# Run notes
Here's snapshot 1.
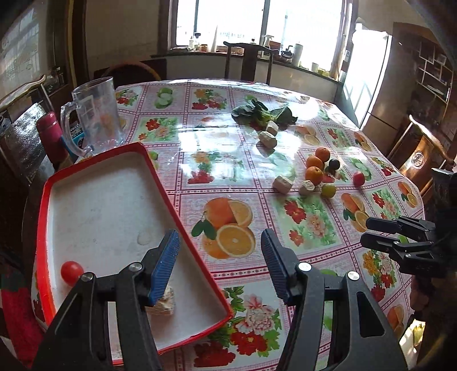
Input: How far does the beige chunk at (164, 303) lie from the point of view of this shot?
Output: The estimated depth of the beige chunk at (164, 303) from the camera is 12.6 cm.
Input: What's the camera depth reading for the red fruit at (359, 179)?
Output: The camera is separated from the red fruit at (359, 179) by 29.5 cm.
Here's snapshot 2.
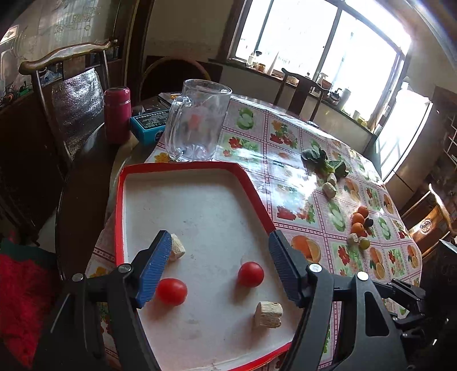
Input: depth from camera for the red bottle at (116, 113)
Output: From the lens, the red bottle at (116, 113) is about 32.1 cm away.
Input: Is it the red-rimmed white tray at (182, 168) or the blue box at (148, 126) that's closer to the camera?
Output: Looking at the red-rimmed white tray at (182, 168) and the blue box at (148, 126), what sits nearer the lens is the red-rimmed white tray.
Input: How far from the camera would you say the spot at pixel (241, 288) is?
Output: The estimated depth of the spot at pixel (241, 288) from the camera is 19.4 cm.
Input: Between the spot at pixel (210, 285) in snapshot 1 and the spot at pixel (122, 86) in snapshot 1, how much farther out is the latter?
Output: Relative to the camera, the spot at pixel (122, 86) in snapshot 1 is deeper than the spot at pixel (210, 285) in snapshot 1 by 26.9 cm.
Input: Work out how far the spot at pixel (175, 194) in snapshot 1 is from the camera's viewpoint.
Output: Along the camera's viewing axis, the spot at pixel (175, 194) in snapshot 1 is 25.1 cm out.
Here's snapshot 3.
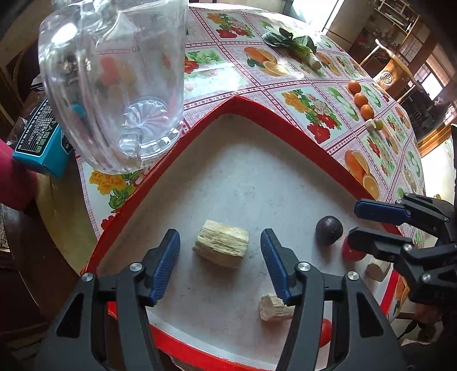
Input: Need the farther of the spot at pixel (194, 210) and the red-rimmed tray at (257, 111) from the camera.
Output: Of the spot at pixel (194, 210) and the red-rimmed tray at (257, 111), the camera is farther from the red-rimmed tray at (257, 111).
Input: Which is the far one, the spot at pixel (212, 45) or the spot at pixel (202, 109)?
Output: Of the spot at pixel (212, 45) and the spot at pixel (202, 109), the camera is farther from the spot at pixel (212, 45).
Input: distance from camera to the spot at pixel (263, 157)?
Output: From where the picture was taken, the spot at pixel (263, 157) is about 16.5 cm away.
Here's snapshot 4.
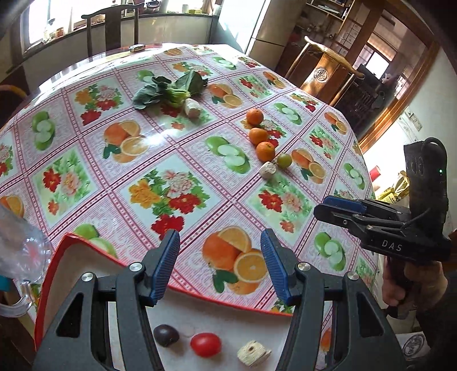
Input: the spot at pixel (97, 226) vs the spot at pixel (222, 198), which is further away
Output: Checking the spot at pixel (97, 226) against the spot at pixel (222, 198), the farther from the camera turns out to be the spot at pixel (222, 198).
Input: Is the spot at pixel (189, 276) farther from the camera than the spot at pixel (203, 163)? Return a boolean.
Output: False
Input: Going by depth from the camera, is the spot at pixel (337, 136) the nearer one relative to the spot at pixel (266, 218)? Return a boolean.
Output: False
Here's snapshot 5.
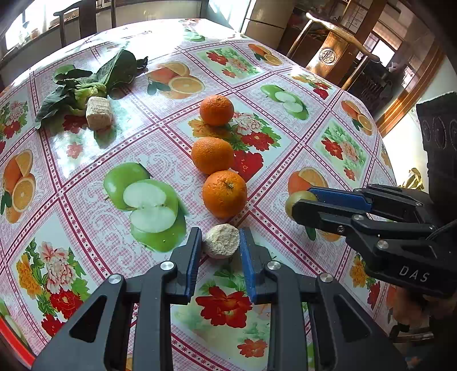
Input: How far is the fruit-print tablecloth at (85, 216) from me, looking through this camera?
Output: Along the camera's viewing axis, the fruit-print tablecloth at (85, 216) is 11.3 cm out.
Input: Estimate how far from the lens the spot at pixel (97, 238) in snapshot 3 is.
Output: Relative to the camera, the spot at pixel (97, 238) in snapshot 3 sits at a depth of 11.7 cm.
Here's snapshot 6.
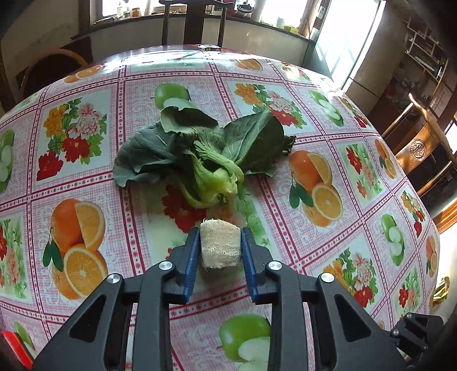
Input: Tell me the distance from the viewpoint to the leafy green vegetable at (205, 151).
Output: The estimated depth of the leafy green vegetable at (205, 151) from the camera is 14.6 cm.
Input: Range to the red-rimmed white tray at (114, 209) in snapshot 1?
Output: The red-rimmed white tray at (114, 209) in snapshot 1 lies at roughly 21.9 cm from the camera.
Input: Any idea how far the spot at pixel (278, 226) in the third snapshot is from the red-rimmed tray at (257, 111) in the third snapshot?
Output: The actual distance between the spot at pixel (278, 226) in the third snapshot and the red-rimmed tray at (257, 111) in the third snapshot is close to 10.9 cm.
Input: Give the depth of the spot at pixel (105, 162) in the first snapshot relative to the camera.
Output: The spot at pixel (105, 162) in the first snapshot has a depth from the camera of 26.5 cm.
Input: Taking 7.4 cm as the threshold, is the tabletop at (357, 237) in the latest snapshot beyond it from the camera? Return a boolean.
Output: True
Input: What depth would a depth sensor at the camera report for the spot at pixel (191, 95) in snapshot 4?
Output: As far as I can tell, the spot at pixel (191, 95) in snapshot 4 is 34.2 cm from the camera.
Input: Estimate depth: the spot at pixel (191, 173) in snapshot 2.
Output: The spot at pixel (191, 173) in snapshot 2 is at a depth of 29.8 cm.
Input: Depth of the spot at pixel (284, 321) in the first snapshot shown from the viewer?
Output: The camera is separated from the spot at pixel (284, 321) in the first snapshot shown by 14.1 cm.
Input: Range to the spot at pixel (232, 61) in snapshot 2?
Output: In camera coordinates, the spot at pixel (232, 61) in snapshot 2 has a depth of 132.1 cm.
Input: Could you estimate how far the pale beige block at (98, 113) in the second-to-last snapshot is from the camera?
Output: The pale beige block at (98, 113) in the second-to-last snapshot appears at a camera distance of 13.2 cm.
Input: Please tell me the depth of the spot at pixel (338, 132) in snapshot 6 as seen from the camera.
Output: The camera is separated from the spot at pixel (338, 132) in snapshot 6 by 22.0 cm.
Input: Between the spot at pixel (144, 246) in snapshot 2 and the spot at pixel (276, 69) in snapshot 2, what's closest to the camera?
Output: Of the spot at pixel (144, 246) in snapshot 2 and the spot at pixel (276, 69) in snapshot 2, nearest the camera position is the spot at pixel (144, 246) in snapshot 2.
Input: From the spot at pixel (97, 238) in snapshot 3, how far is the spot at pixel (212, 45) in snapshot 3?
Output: The spot at pixel (97, 238) in snapshot 3 and the spot at pixel (212, 45) in snapshot 3 are 30.8 cm apart.
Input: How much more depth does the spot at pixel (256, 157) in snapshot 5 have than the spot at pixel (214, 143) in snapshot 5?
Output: Depth-wise, the spot at pixel (256, 157) in snapshot 5 exceeds the spot at pixel (214, 143) in snapshot 5 by 4.3 cm.
